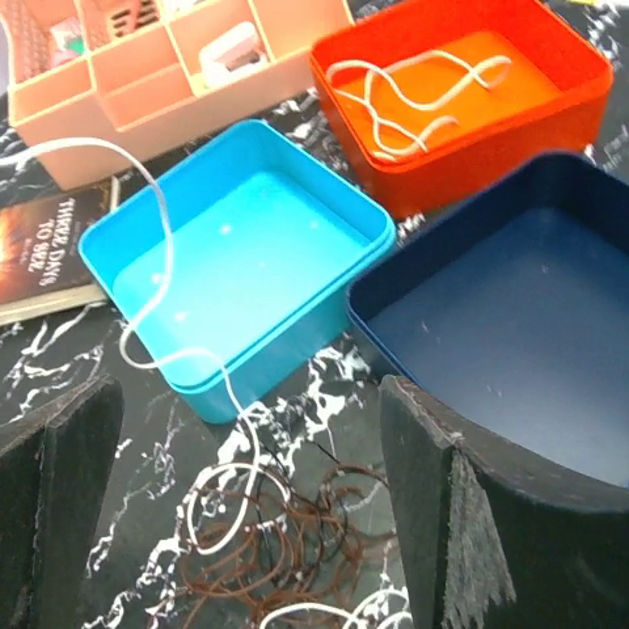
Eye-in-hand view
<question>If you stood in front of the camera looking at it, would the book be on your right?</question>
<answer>yes</answer>
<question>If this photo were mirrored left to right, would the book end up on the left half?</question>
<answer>no</answer>
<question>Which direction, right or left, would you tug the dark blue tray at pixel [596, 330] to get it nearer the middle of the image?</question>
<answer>left</answer>
